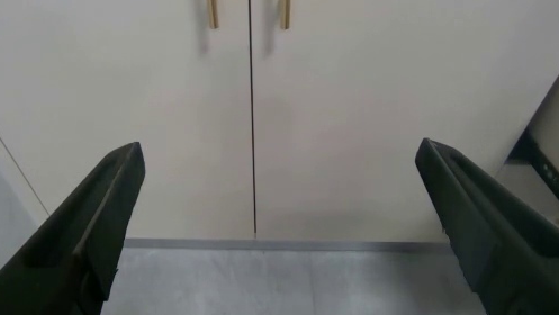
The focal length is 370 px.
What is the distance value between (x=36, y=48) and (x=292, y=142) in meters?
0.373

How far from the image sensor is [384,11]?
1.453 ft

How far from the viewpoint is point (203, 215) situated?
2.231 feet

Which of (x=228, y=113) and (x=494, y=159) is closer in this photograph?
(x=228, y=113)

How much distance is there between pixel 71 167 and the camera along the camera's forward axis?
1.932 ft

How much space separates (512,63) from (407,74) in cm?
13.4

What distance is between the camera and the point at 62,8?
423mm

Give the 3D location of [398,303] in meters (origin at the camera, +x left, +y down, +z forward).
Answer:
(-0.246, 0.302, 0.759)

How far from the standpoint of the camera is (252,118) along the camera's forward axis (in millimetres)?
542

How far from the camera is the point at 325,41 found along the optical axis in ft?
1.520

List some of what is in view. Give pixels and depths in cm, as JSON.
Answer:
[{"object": "cabinet doors", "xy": [346, 109], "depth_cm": 53.4}]

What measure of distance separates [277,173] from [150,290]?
1.306ft

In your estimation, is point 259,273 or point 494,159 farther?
point 259,273

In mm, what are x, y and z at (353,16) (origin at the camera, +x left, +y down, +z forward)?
(-88, -167, 445)

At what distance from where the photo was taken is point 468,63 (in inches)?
19.42

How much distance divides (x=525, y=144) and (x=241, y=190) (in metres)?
0.461

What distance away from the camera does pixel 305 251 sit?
0.844m

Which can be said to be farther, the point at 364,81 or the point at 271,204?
the point at 271,204
